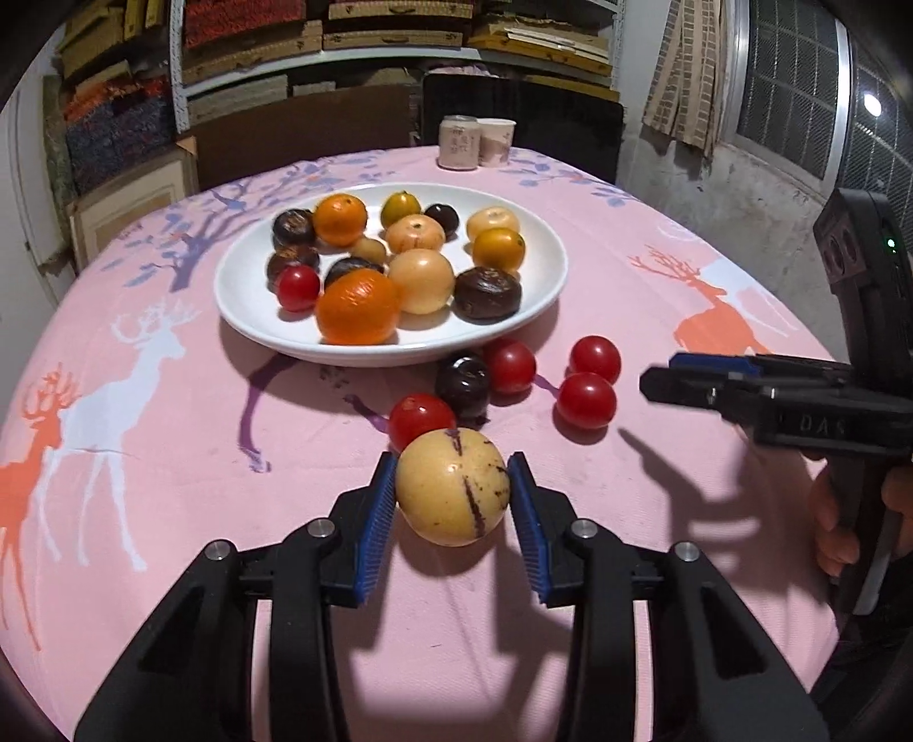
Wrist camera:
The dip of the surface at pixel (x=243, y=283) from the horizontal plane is 47 degrees.
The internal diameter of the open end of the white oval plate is 24.1 centimetres.
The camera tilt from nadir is 43 degrees.
